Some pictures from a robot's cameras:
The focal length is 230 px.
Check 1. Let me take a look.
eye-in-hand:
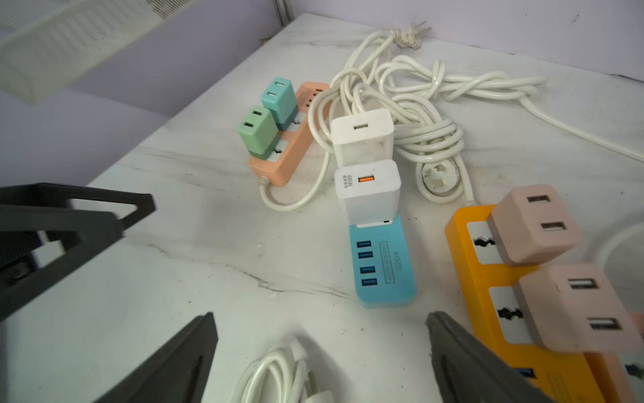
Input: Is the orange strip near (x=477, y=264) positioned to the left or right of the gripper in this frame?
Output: Right.
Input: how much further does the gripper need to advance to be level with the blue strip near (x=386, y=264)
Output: About 8.5 centimeters.
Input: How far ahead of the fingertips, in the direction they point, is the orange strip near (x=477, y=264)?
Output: About 7.4 centimeters.
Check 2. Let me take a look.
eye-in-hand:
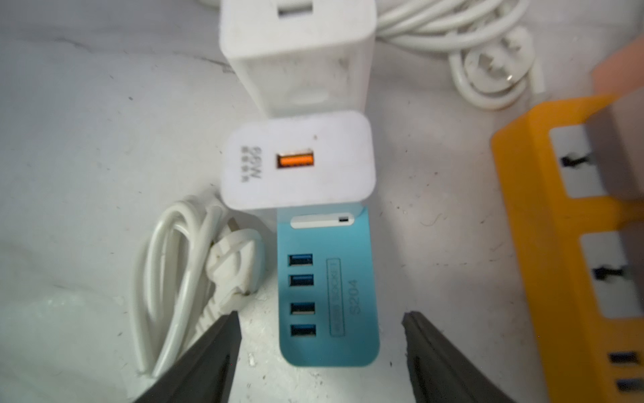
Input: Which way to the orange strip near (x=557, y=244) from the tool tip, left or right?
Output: Right.
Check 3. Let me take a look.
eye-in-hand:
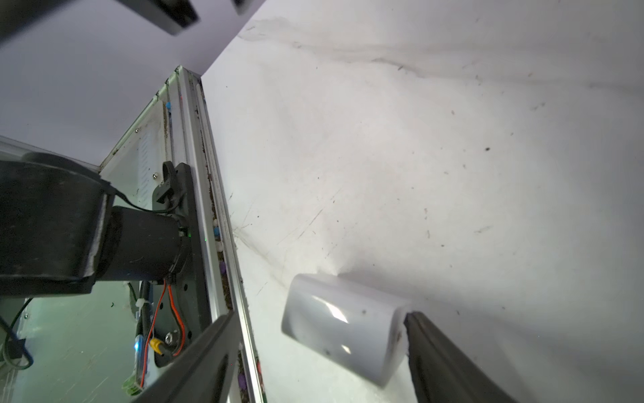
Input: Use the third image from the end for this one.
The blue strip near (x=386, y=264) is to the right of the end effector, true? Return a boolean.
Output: True
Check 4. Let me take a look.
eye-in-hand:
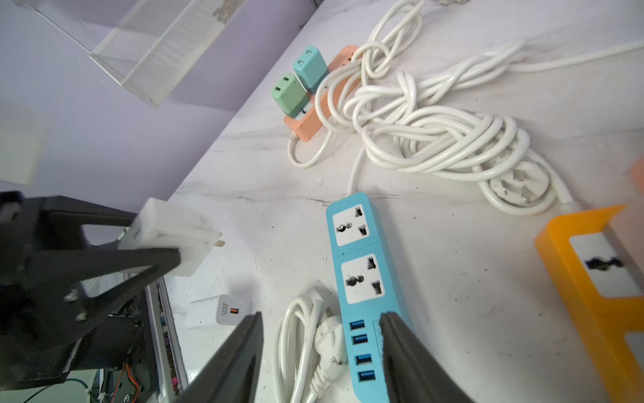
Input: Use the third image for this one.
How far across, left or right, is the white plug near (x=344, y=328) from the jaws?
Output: Right: 1.0 centimeters.
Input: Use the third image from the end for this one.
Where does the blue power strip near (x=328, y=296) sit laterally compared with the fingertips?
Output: Right: 0.4 centimeters.
